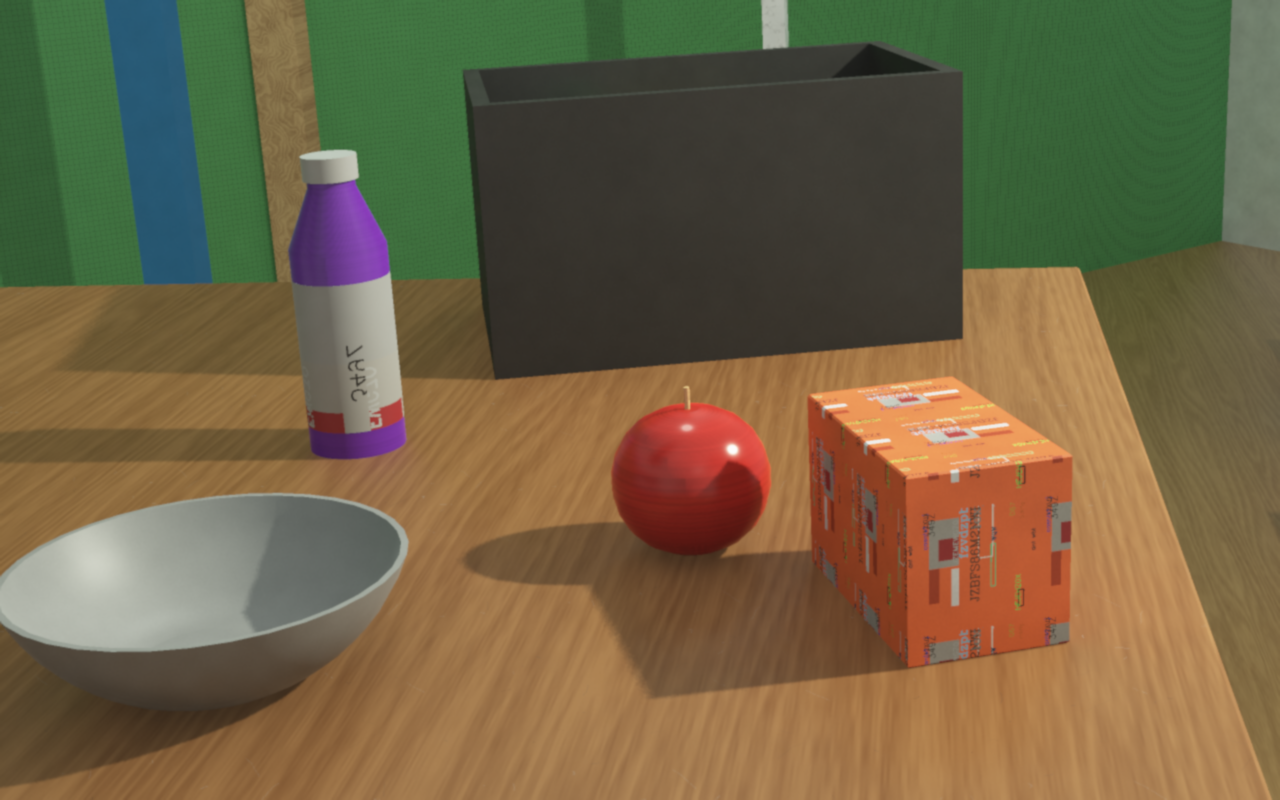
- Along the viewing direction, how far away is the bottle @ 344,315? Round it.
- 95 cm
- Find the distance between the bowl @ 204,597 and the camera. Round it.
- 77 cm
- Give the depth of the box @ 941,519 relative to the camera. Round it.
- 68 cm
- Is it point 198,710 or point 507,421 that's closer to the camera?
- point 198,710
- I want to know how far point 412,338 is from the camera. Round it.
- 122 cm
